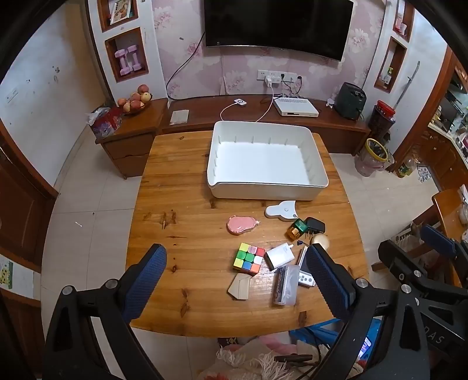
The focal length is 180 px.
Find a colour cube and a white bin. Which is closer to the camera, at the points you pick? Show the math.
Colour cube: pixel (249, 256), depth ~ 35.2 cm
White bin: pixel (256, 160), depth ~ 55.6 cm
Compare the depths: 35.2 < 55.6
Closer to the camera: colour cube
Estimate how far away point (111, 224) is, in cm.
109.0
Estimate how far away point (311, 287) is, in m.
0.359
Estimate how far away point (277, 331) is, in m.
0.307
